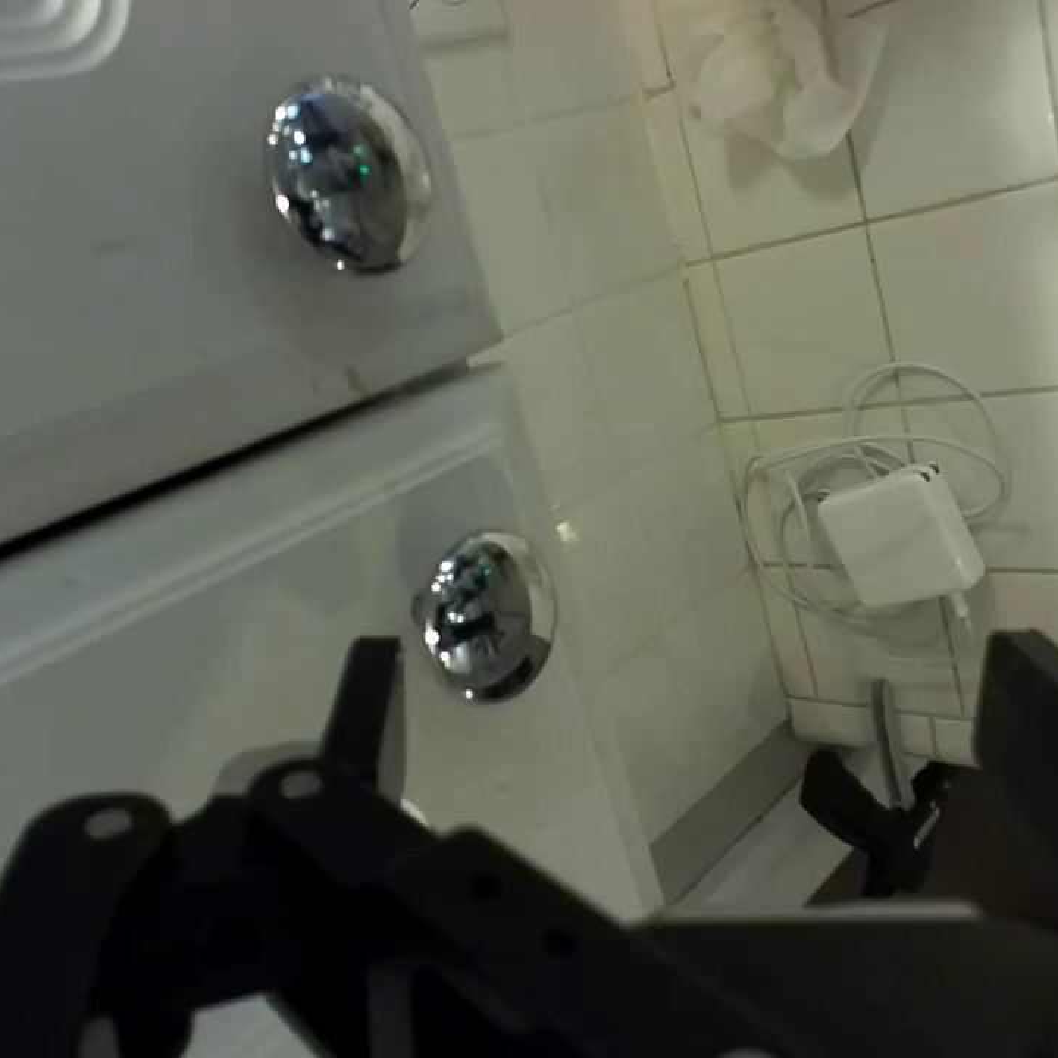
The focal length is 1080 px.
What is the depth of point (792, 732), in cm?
82.9
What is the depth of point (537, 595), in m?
0.197
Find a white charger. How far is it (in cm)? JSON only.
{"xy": [897, 531], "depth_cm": 66.4}
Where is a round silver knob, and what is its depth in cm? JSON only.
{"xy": [348, 171], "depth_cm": 17.1}
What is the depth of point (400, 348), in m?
0.200
